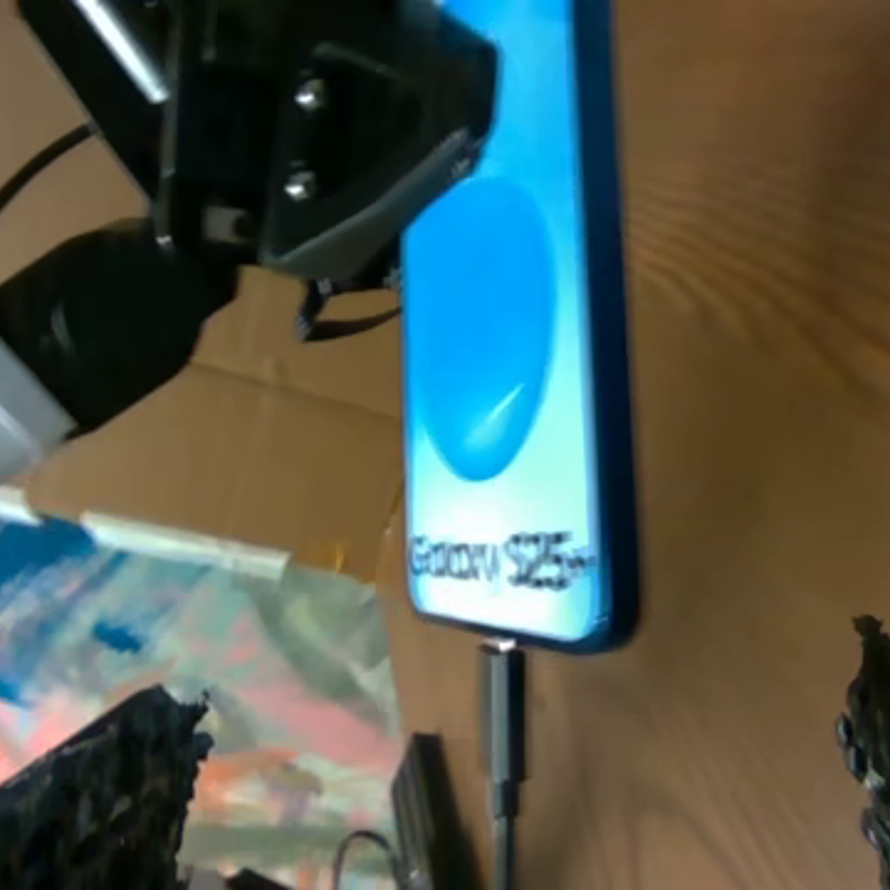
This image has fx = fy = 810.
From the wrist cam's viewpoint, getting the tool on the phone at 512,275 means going up.
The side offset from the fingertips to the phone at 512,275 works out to 0.4 cm to the right.
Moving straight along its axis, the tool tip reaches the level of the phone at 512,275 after 5.8 cm.
